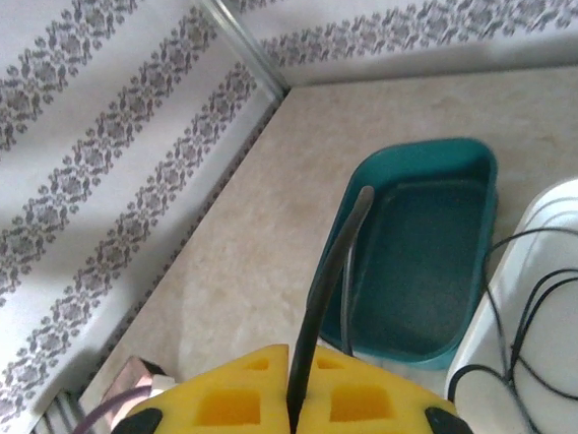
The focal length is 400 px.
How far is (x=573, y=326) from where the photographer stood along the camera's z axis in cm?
33.0

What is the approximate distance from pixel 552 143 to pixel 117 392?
609 millimetres

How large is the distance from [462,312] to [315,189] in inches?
11.65

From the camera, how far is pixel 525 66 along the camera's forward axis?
1.757 ft

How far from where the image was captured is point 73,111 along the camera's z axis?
63.8cm

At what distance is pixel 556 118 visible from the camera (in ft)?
1.475

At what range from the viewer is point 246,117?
2.835ft

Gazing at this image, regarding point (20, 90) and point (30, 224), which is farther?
point (30, 224)

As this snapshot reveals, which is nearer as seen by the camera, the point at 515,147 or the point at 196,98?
the point at 515,147

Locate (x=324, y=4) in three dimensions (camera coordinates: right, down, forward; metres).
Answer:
(0.057, -0.340, 0.635)

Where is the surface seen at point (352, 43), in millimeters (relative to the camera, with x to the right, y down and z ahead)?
(108, -294, 674)

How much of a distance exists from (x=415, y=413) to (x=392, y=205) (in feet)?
1.510

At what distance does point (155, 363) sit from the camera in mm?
601

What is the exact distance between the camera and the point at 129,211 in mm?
730

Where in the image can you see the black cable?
(323, 271)

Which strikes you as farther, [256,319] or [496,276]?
[256,319]

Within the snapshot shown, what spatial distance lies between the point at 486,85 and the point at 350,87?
0.246m

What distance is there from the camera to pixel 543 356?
0.331 meters
